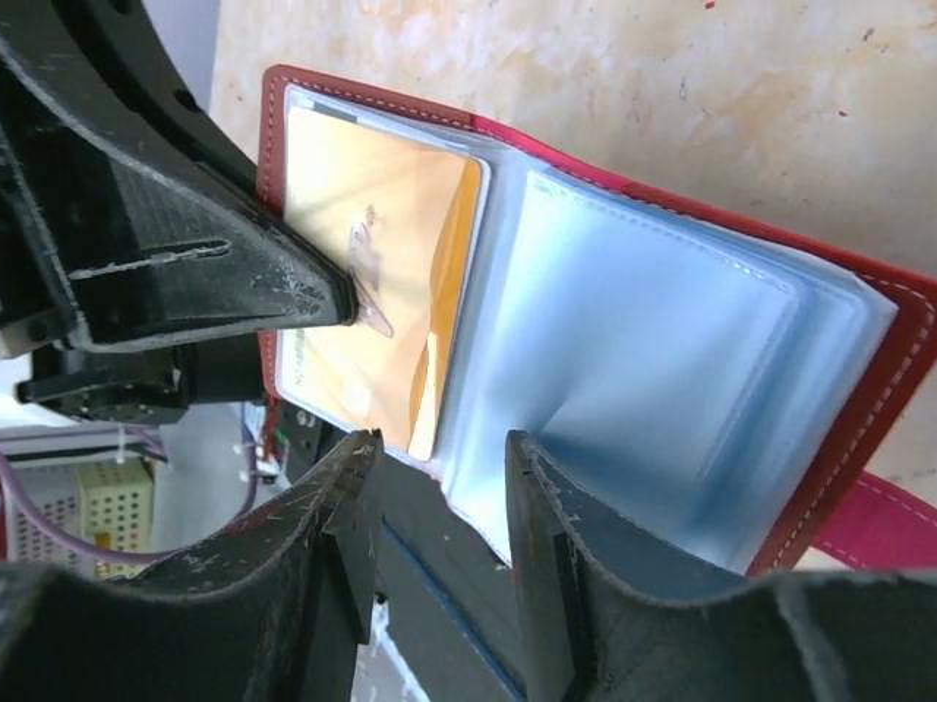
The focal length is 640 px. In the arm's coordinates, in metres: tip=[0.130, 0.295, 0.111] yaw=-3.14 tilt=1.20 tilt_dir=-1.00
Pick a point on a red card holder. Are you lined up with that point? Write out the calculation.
Red card holder: pixel (928, 300)
Spot straight below the gripper: (474, 440)
Offset right in the picture ≈ 0.088 m
Offset up in the picture ≈ 0.027 m
Picture right, in the arm's axes = (cos(yaw), sin(yaw)) = (cos(-3.14), sin(-3.14)) = (-1.000, -0.002)
Picture up, in the arm's axes = (-sin(yaw), cos(yaw)) = (0.002, -1.000)
Move = offset right · picture right + offset up · picture up = 0.088 · (-1.000, -0.002) + 0.027 · (0.002, -1.000) = (-0.088, -0.027) m
Target = tip + move = (0.130, 0.295) + (-0.088, -0.027) = (0.042, 0.268) m
Length of the move = √((-0.088)² + (-0.027)²) = 0.092 m
Lined up (within 0.02 m)? 0.092 ≥ 0.02, so no
